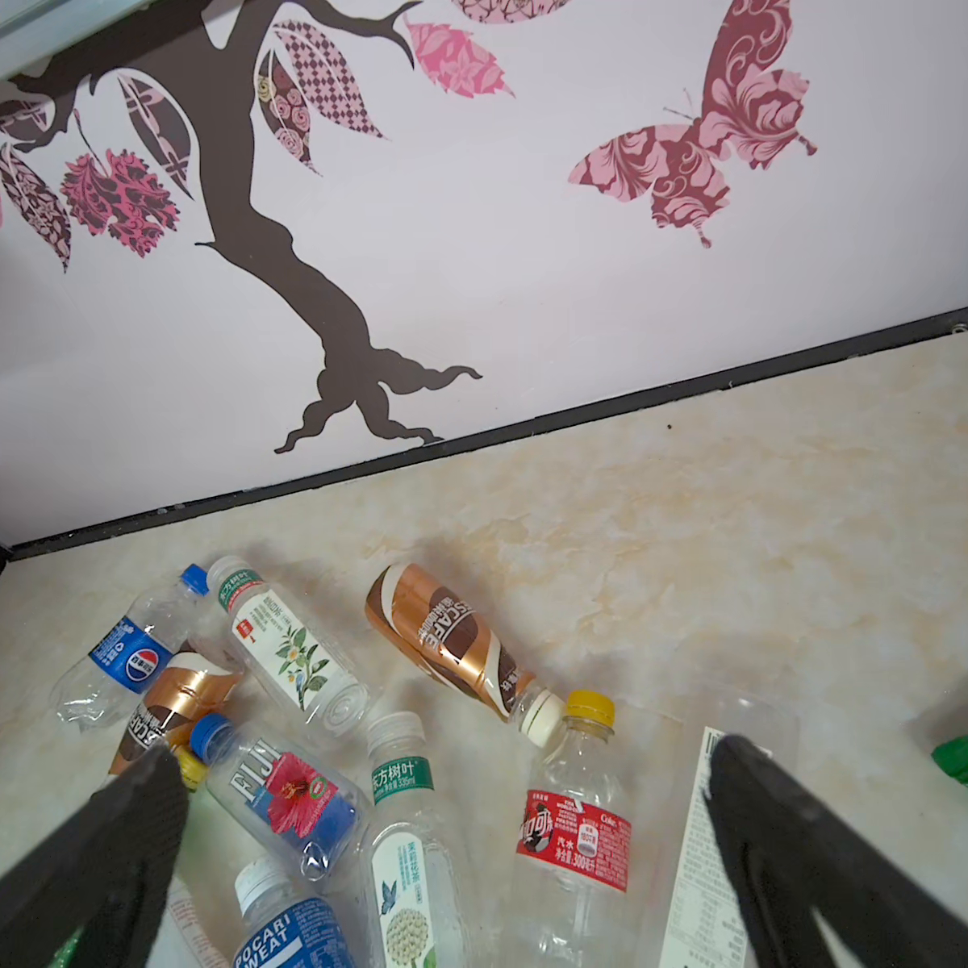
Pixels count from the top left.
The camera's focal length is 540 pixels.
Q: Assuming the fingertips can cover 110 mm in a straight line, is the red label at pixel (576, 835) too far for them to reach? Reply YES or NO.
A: YES
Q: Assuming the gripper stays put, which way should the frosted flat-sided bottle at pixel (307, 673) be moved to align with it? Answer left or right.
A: right
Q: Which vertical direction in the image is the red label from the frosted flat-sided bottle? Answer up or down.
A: down
